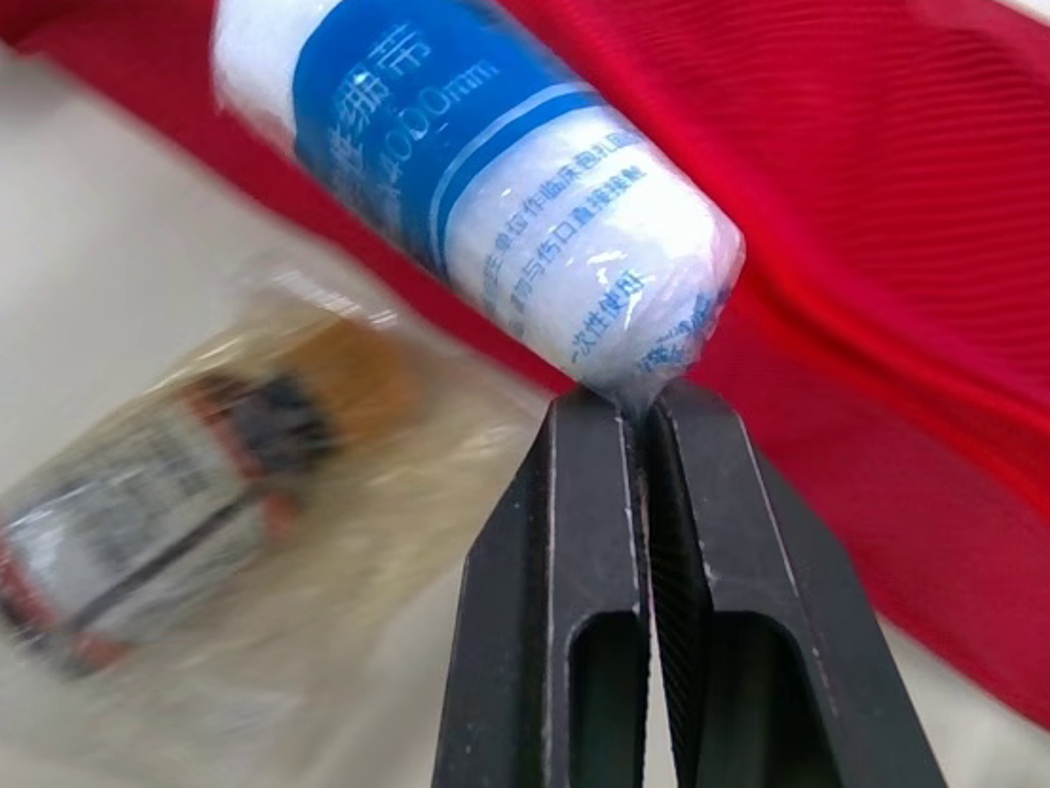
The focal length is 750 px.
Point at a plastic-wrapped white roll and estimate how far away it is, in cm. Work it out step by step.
Pixel: (361, 50)
Opposite edges: (394, 240), (551, 54)
Size in pixels = sqrt((551 - 394)^2 + (240 - 54)^2) = 243 px
Physical size: about 3.1 cm
Distance = focal length * physical size / size in pixels = 750 * 3.1 / 243 = 9.6 cm
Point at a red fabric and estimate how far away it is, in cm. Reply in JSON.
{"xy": [927, 164], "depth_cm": 16.6}
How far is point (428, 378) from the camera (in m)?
0.134
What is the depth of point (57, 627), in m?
0.099
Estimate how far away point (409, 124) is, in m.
0.090
